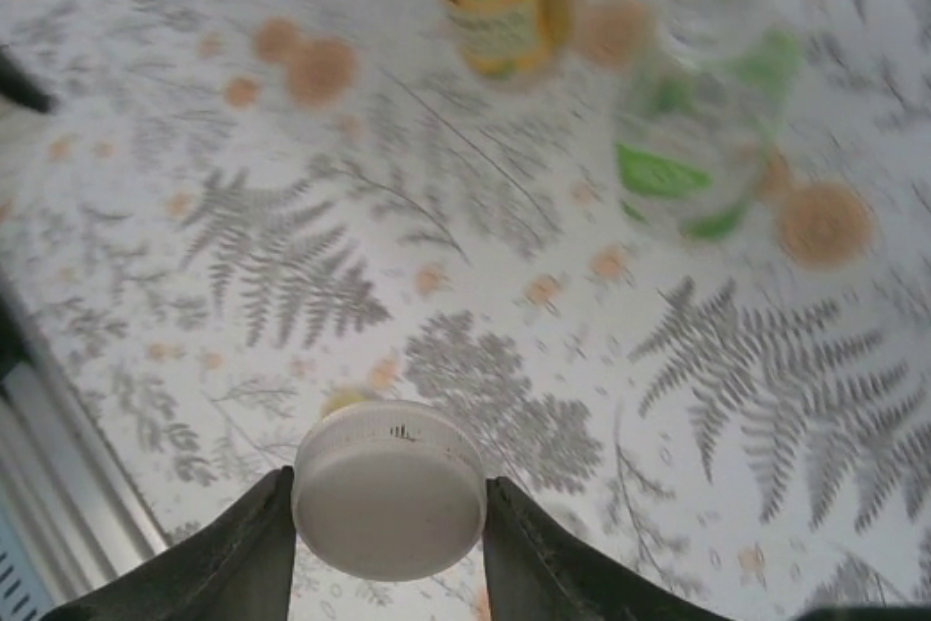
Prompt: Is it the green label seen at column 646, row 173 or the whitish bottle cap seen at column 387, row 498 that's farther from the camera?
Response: the green label

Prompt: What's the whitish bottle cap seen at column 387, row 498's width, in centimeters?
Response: roughly 3.7 centimeters

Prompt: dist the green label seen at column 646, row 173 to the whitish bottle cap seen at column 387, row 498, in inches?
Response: roughly 8.0 inches

